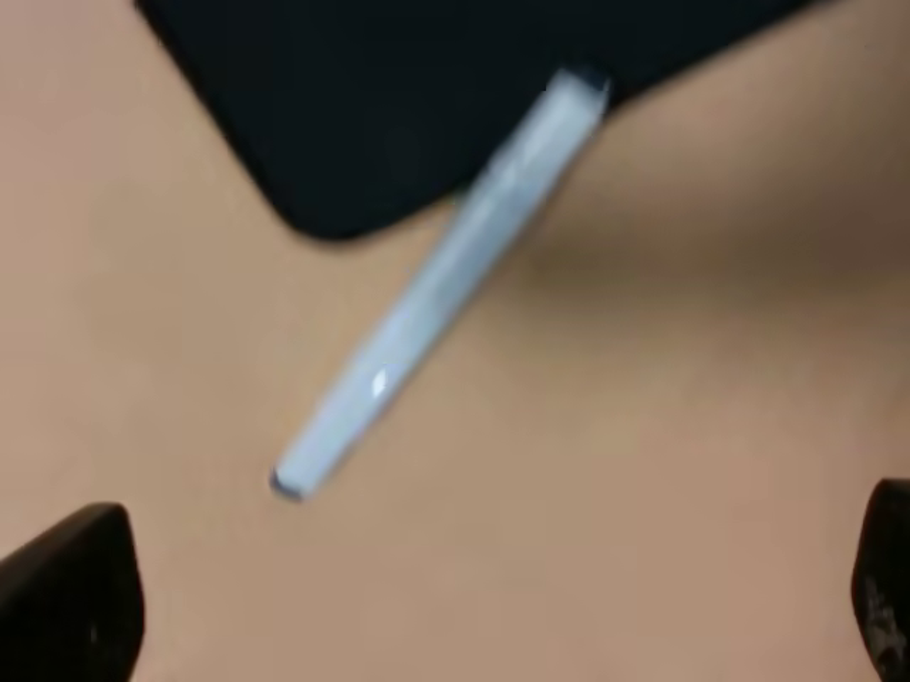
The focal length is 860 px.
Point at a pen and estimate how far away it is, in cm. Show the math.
Position in the image: (423, 304)
Opposite edges: (285, 493), (597, 74)
Span in the image = sqrt((597 - 285)^2 + (493 - 74)^2) = 522 px
True span ≈ 16.1 cm
Distance = focal length * true span / span in the image = 860 * 16.1 / 522 = 26.5 cm
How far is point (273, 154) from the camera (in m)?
0.241
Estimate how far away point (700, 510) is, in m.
0.289
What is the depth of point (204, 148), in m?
0.242
